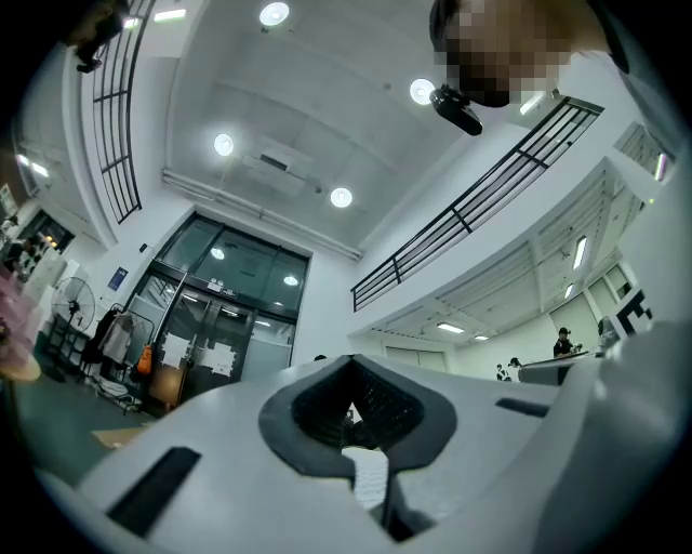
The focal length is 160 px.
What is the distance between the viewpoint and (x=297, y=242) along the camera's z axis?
15.094 feet

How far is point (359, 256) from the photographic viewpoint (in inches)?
208.82

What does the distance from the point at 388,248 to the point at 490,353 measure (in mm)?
5802

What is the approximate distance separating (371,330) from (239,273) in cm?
375.9

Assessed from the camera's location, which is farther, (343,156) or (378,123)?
(343,156)

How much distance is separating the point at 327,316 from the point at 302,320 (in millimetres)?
647

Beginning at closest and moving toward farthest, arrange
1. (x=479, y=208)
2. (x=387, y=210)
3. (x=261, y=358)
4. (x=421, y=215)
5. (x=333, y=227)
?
(x=479, y=208) < (x=261, y=358) < (x=421, y=215) < (x=387, y=210) < (x=333, y=227)

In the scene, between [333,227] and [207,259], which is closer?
[207,259]

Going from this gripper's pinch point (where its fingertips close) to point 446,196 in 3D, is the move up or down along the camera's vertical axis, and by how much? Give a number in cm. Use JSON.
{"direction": "up", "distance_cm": 170.9}

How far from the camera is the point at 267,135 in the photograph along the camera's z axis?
11.214 feet

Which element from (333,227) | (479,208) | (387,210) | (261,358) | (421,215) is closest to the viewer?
(479,208)

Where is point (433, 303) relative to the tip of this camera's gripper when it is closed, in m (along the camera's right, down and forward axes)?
(1.580, 0.488, 2.724)

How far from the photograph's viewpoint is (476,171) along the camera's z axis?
240.5cm

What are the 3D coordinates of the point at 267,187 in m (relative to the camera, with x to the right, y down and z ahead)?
(-2.504, -2.707, 4.428)

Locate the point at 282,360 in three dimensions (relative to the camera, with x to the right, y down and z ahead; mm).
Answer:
(-1381, 1824, 3080)

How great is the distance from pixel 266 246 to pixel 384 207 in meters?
3.772

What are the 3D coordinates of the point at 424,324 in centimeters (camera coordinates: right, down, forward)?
(202.4, 131.6, 401.3)

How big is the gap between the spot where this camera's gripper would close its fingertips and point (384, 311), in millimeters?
3122

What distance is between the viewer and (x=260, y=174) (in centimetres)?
351.4

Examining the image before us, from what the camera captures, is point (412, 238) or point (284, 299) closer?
point (412, 238)

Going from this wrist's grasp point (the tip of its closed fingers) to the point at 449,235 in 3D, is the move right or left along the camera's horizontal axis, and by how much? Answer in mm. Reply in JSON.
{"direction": "right", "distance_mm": 1788}

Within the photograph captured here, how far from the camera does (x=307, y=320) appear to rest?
3576 mm

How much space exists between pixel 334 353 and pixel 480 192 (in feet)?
14.134

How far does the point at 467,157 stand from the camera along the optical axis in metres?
2.681

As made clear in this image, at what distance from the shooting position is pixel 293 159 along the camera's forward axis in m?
3.266

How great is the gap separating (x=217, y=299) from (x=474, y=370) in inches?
342.05

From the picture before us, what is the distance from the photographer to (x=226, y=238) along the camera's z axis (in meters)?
3.784
